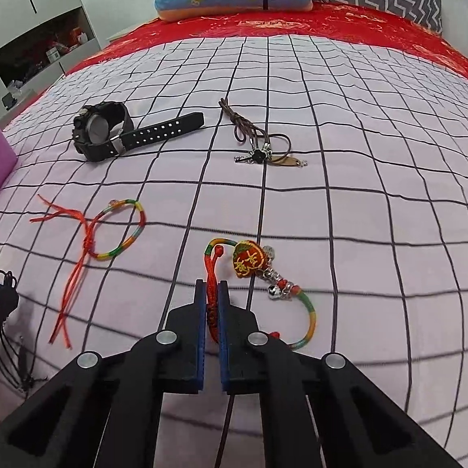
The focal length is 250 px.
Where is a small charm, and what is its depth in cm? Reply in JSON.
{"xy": [249, 258], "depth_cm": 13.6}
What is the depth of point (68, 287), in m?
0.15
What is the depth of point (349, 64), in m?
0.28
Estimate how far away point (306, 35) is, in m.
0.39
